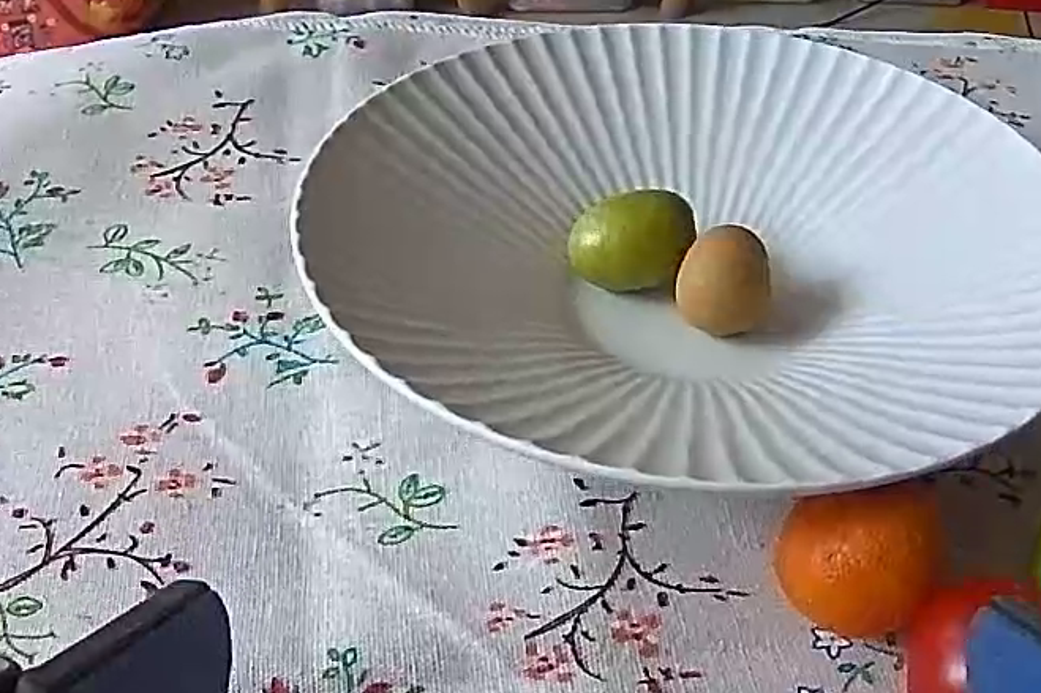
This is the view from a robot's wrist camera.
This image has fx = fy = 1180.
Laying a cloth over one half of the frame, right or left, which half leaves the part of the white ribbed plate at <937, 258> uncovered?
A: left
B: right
A
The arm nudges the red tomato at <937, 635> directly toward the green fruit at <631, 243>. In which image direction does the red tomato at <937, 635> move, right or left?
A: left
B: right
A
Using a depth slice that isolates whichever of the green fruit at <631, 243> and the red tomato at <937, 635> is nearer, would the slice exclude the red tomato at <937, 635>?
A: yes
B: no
B
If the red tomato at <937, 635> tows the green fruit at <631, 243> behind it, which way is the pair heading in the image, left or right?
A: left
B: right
B
